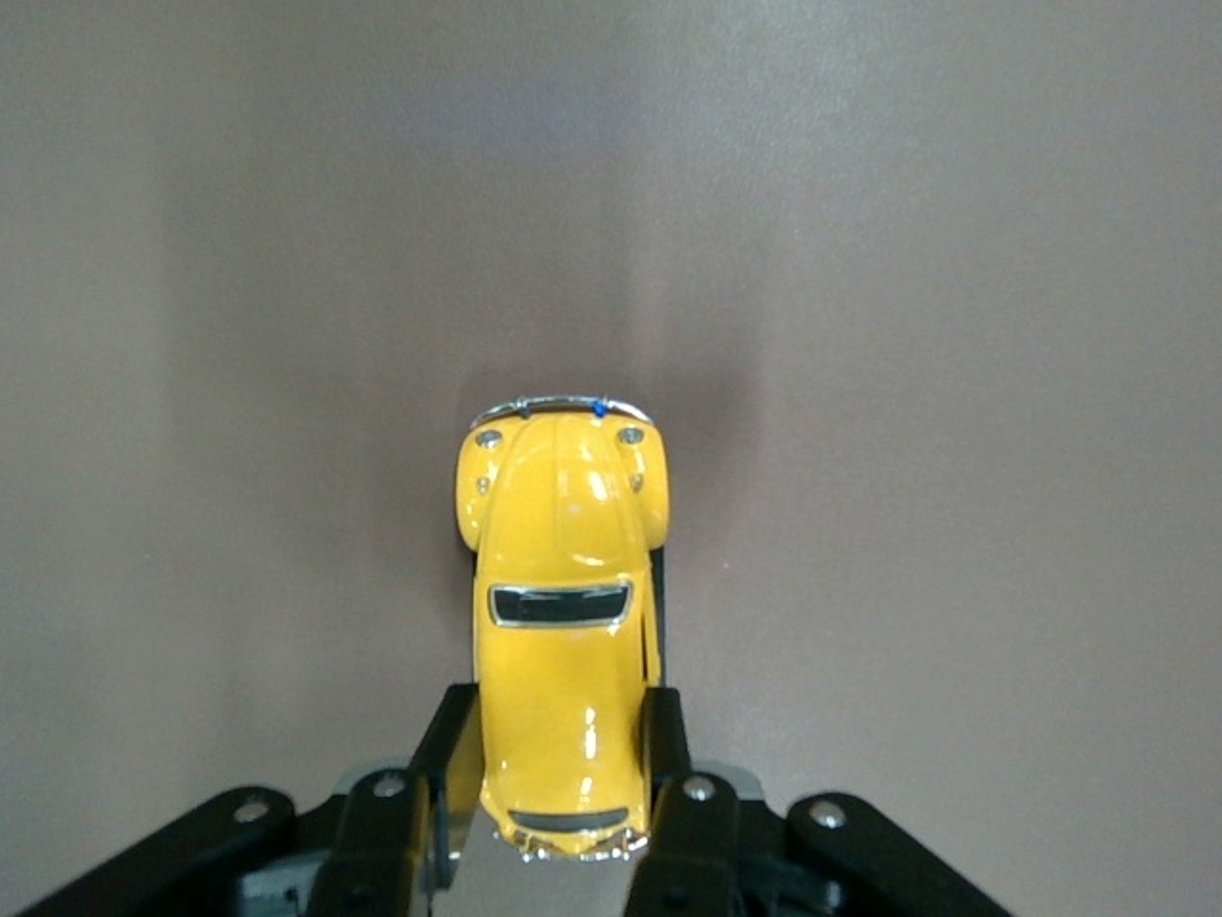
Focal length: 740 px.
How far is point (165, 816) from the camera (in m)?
0.181
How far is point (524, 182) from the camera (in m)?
0.159
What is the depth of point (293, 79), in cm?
15.5
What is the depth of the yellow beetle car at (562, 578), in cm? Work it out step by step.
Physical size ≈ 9.3 cm
Edges: (562, 398), (562, 854)
Size in the image = 854 − 398 = 456 px
Depth = focal length × physical size / size in the image = 740 × 9.3 / 456 = 15.1 cm
